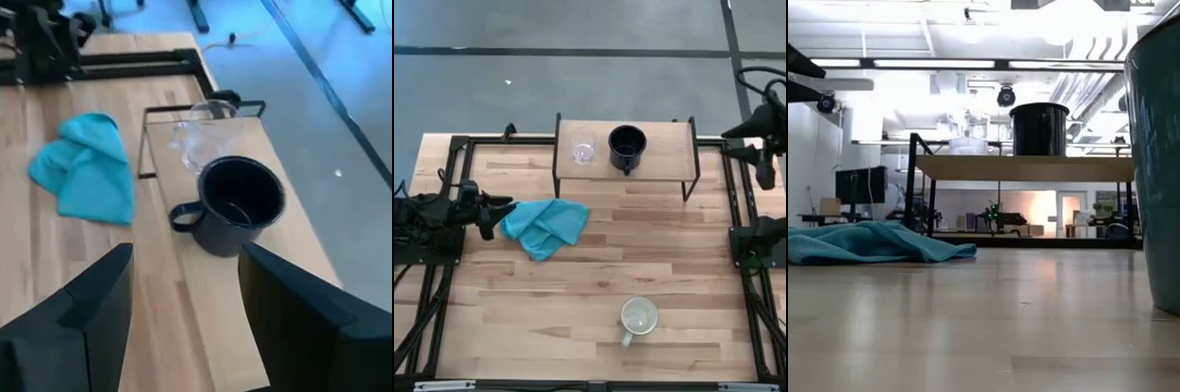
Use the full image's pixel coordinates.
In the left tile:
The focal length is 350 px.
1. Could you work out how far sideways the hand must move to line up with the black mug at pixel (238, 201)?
Right 9.7 centimetres
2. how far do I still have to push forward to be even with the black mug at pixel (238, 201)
About 34.0 centimetres
